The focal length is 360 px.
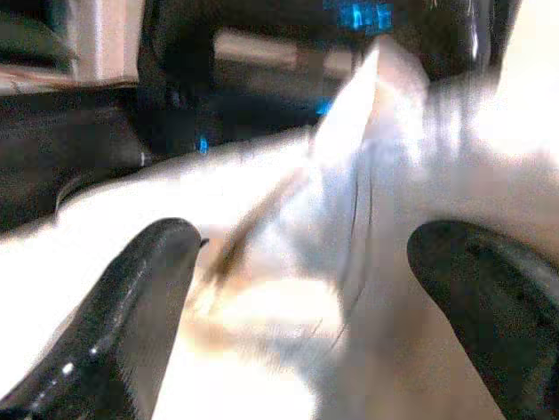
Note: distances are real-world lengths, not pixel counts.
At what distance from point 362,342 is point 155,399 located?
5.6 cm

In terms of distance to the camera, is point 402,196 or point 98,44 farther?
point 98,44

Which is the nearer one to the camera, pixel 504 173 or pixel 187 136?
pixel 504 173

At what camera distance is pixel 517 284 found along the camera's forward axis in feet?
0.22

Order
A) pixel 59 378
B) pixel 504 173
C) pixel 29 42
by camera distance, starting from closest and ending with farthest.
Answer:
pixel 59 378 → pixel 504 173 → pixel 29 42

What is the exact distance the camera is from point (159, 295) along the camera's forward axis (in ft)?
0.24

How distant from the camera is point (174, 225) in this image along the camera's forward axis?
9.1 centimetres

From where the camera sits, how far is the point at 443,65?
1.458 ft

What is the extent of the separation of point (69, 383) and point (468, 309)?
0.251ft

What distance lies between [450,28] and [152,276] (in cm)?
47.8

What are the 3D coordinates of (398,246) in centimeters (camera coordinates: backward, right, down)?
(-10.5, 3.5, 1.0)

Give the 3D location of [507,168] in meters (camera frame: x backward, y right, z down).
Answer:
(-0.091, 0.058, -0.010)

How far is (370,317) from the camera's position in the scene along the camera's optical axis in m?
0.10

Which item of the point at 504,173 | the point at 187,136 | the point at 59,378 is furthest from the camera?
the point at 187,136

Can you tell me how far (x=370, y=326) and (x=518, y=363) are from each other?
4.2 cm

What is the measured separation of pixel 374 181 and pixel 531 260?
5.0 centimetres

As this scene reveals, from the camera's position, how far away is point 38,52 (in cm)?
89.1

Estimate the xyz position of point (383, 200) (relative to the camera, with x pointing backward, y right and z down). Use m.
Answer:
(-0.109, 0.031, -0.003)

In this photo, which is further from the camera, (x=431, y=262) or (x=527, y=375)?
(x=431, y=262)

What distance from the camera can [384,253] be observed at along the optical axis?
4.20 inches

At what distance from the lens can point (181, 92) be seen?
0.58 meters

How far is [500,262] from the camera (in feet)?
0.23
